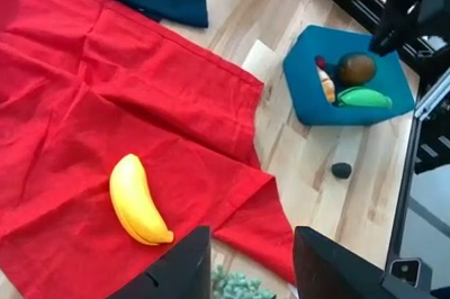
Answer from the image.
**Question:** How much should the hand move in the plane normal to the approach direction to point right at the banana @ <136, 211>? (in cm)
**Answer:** left by 9.5 centimeters, down by 9.0 centimeters

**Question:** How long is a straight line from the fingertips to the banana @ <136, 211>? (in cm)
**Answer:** 25.7 centimeters

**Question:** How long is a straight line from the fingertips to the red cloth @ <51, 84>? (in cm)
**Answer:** 33.7 centimeters

